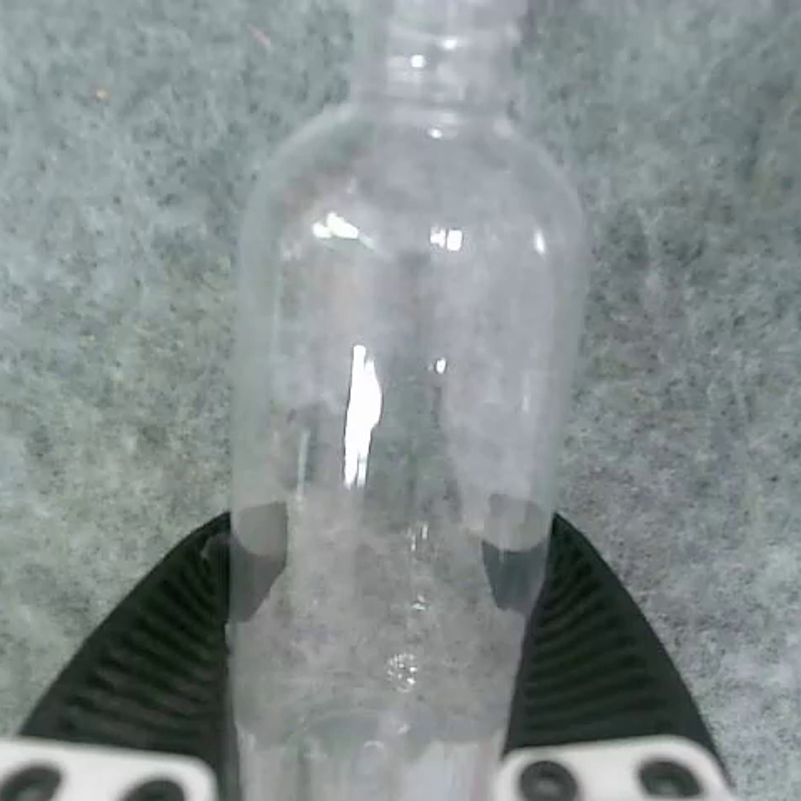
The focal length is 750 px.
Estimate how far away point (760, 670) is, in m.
0.158
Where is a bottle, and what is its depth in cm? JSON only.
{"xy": [416, 251], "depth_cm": 11.8}
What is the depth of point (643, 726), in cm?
8.3
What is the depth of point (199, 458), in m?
0.137
